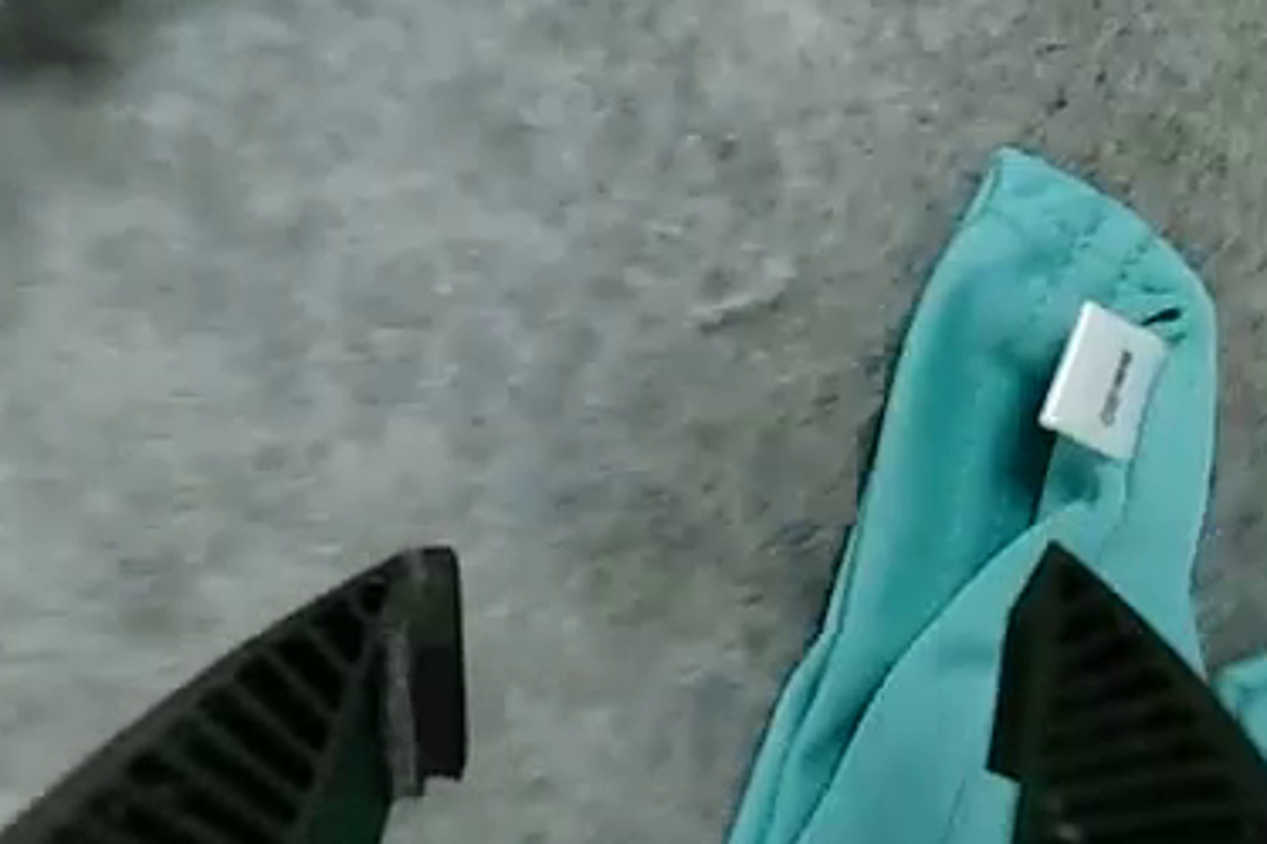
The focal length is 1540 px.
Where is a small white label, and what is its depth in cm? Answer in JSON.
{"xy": [1112, 384], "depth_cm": 17.7}
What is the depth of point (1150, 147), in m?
0.183
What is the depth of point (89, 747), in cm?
16.8
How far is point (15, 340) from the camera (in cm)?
16.1
